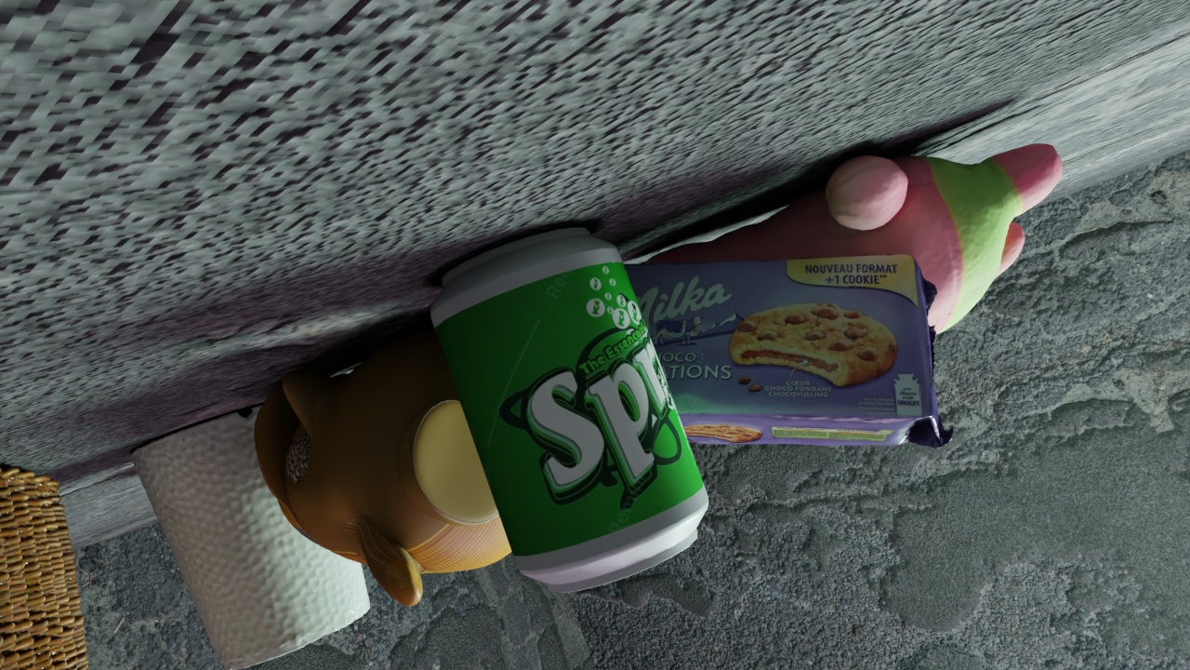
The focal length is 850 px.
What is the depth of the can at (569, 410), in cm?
37.1
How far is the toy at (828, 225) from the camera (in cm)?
49.6
